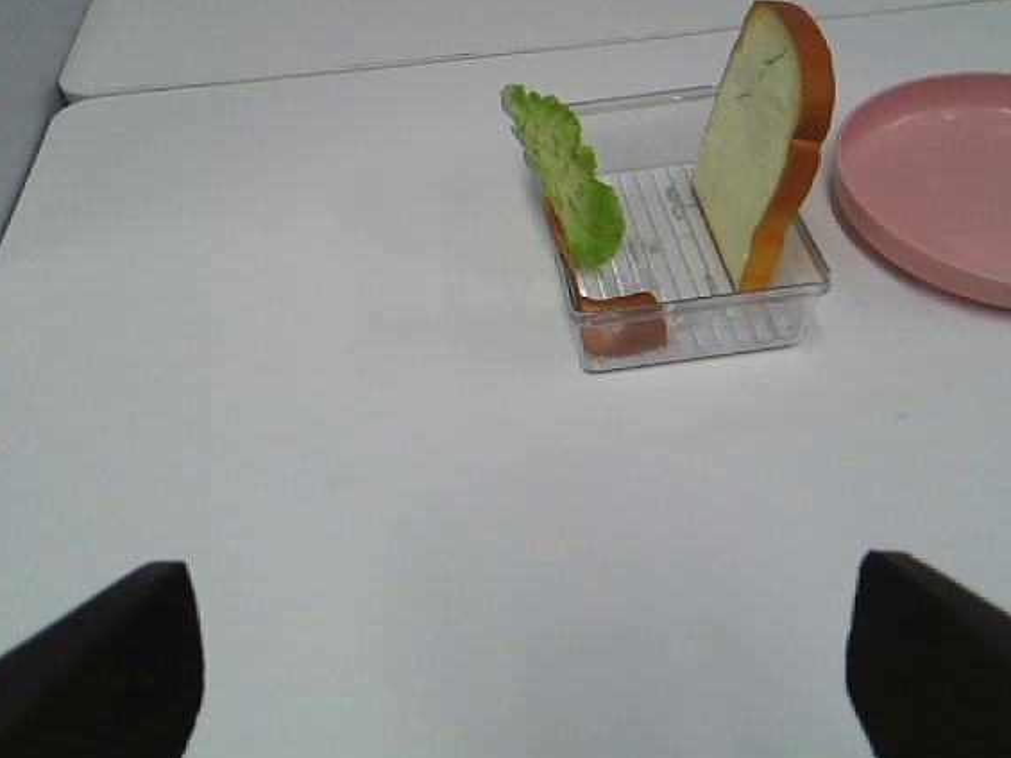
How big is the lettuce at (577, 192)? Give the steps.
True size ≈ 10.6 cm
Edge pixels: (531, 91), (608, 258)
Apparent size = √((608 - 531)² + (258 - 91)²) = 184 px
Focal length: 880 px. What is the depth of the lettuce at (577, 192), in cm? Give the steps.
Depth = focal length · true size / apparent size = 880 · 10.6 / 184 = 50.7 cm
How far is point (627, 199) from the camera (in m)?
0.570
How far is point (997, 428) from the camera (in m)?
0.440
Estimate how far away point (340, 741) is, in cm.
35.2
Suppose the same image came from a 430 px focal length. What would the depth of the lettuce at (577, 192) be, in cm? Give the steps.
Depth = focal length · true size / apparent size = 430 · 10.6 / 184 = 24.8 cm
